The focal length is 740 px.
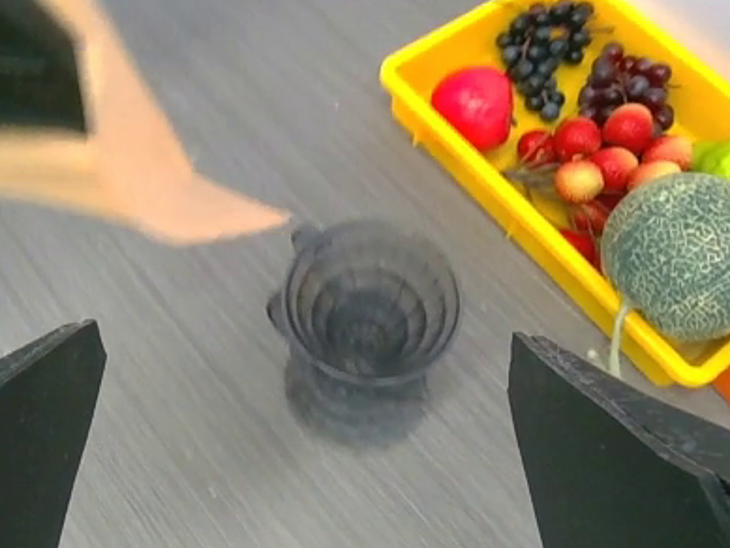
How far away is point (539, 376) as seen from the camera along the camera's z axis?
134 millimetres

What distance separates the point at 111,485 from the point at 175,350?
0.113 metres

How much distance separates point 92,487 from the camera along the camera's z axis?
20.90 inches

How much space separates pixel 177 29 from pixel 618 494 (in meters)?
0.733

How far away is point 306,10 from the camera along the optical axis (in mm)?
761

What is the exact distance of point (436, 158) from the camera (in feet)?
2.240

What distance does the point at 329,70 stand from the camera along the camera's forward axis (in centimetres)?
72.7

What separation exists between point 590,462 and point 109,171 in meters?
0.177

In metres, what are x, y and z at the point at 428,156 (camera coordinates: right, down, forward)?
(0.058, -0.109, 0.686)

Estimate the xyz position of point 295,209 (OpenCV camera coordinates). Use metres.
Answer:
(-0.062, -0.058, 0.651)

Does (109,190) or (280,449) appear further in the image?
(280,449)

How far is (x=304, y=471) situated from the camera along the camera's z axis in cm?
54.9

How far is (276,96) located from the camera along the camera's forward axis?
70.7 centimetres

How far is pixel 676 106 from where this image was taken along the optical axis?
0.699 metres

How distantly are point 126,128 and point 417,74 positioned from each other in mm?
479

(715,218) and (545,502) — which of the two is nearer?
(545,502)

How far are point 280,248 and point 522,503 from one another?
0.920ft

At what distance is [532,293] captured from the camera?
0.630 metres

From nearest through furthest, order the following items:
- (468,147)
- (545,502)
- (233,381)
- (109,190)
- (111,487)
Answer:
1. (545,502)
2. (109,190)
3. (111,487)
4. (233,381)
5. (468,147)

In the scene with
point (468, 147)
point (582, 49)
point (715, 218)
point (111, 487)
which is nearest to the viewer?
point (715, 218)

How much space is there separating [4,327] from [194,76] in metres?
0.300

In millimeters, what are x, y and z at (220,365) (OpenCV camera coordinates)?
(-115, 72, 581)

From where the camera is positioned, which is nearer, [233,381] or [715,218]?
[715,218]
